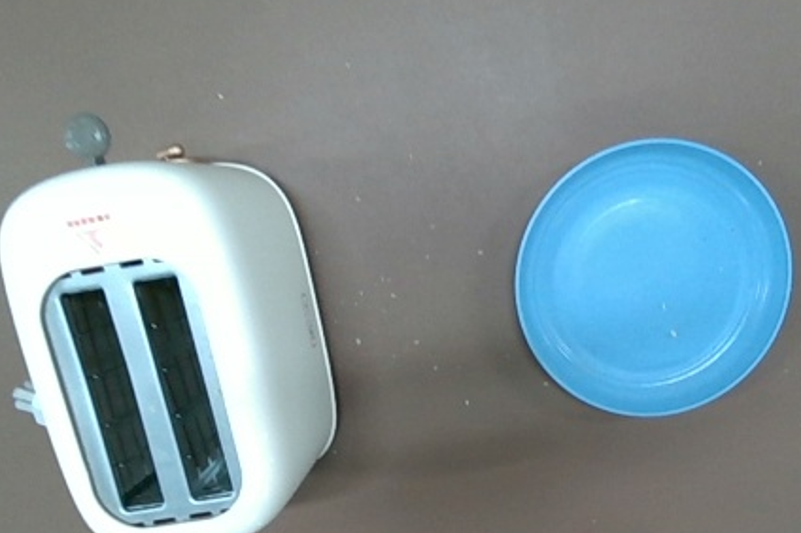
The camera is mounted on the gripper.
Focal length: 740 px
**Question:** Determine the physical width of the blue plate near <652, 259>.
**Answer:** about 197 mm

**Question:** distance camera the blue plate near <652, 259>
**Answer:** about 539 mm

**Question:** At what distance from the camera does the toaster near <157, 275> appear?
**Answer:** about 393 mm

